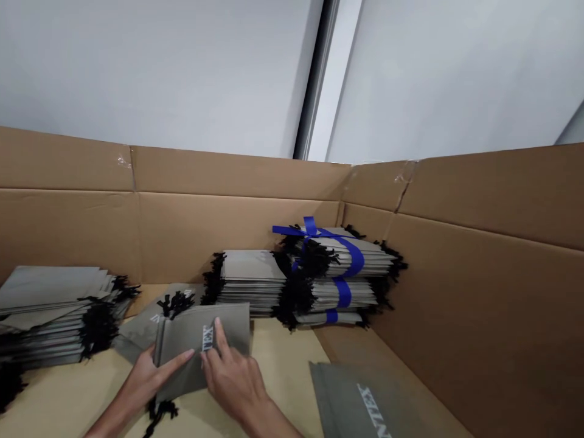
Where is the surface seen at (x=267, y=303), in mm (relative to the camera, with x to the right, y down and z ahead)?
(-70, 318, 541)

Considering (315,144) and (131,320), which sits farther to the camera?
(315,144)

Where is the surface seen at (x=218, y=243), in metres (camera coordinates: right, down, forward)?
(-0.264, 0.120, 0.654)

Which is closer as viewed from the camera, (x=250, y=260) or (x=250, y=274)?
(x=250, y=274)

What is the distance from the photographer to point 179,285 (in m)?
0.65

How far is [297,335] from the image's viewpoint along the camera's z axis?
540mm

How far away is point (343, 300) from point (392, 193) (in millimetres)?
398

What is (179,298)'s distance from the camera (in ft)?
1.27

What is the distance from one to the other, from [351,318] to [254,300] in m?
0.28

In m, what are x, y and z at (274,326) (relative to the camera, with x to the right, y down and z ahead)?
(-0.053, 0.406, 0.546)

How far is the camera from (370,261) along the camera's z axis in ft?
1.72

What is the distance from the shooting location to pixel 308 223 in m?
0.65

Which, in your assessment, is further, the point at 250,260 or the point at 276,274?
the point at 250,260

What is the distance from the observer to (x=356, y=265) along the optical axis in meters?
0.50

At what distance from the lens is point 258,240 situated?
0.71 metres

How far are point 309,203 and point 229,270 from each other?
421 millimetres

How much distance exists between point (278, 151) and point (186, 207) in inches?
18.29

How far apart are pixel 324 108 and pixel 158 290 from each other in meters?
1.05

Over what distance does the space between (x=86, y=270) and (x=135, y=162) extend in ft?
1.50

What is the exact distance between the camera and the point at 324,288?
514 mm

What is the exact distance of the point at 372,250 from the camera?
0.54m
